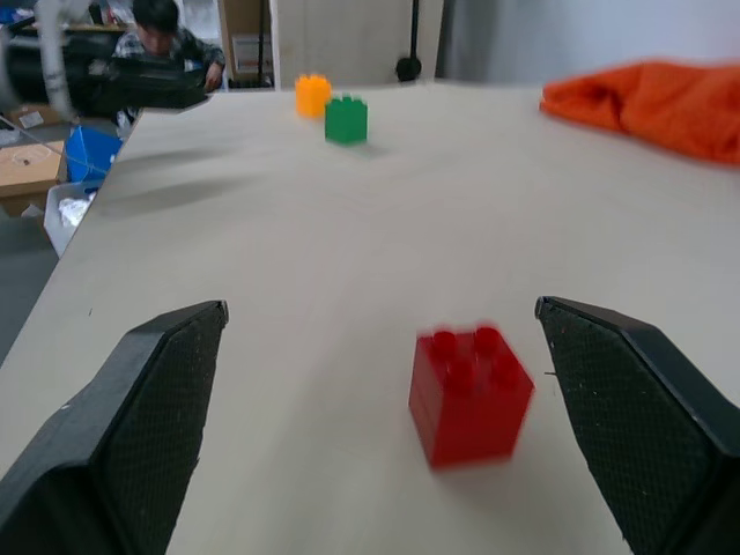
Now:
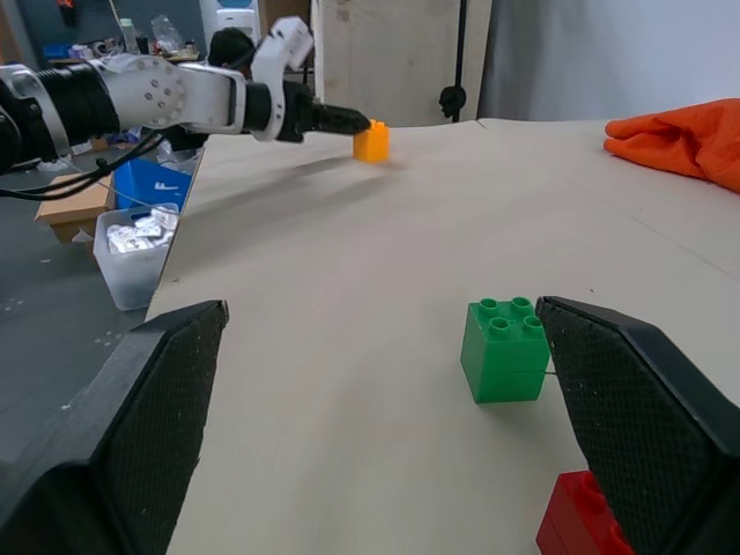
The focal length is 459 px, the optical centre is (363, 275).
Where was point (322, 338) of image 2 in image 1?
[242, 258]
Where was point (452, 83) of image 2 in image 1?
[408, 54]
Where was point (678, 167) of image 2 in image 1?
[605, 124]
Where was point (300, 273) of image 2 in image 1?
[228, 207]
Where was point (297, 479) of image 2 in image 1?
hidden
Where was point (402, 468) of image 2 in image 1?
[301, 357]
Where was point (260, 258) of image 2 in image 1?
[191, 195]
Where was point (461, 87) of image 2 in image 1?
[417, 58]
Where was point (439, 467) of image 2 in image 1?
[336, 355]
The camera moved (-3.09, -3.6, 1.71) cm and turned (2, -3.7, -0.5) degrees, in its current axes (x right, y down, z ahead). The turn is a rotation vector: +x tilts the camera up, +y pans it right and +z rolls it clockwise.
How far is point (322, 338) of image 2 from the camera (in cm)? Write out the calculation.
In image 1: (242, 258)
Lens distortion: small
With the camera's turn undone = (242, 258) rotated by (-2, 3.7, 0.5) degrees = (273, 273)
Parallax in y = 273 - 338 = -65 px
Pixels from centre = 273 - 275 = -2 px
Depth = (focal length · move down - pixels from centre · move ahead) / parallax = (459 · (-3.6) - (-2) · 1.71) / (-65) = (-1652.4 - (-3.42)) / (-65) = -1648.98 / (-65) = 25.4 cm
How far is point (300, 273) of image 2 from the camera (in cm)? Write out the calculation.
In image 1: (228, 207)
Lens distortion: small
With the camera's turn undone = (228, 207) rotated by (-2, 3.7, 0.5) degrees = (261, 223)
Parallax in y = 223 - 273 = -50 px
Pixels from centre = 223 - 275 = -52 px
Depth = (focal length · move down - pixels from centre · move ahead) / parallax = (459 · (-3.6) - (-52) · 1.71) / (-50) = (-1652.4 - (-88.92)) / (-50) = -1563.48 / (-50) = 31.3 cm
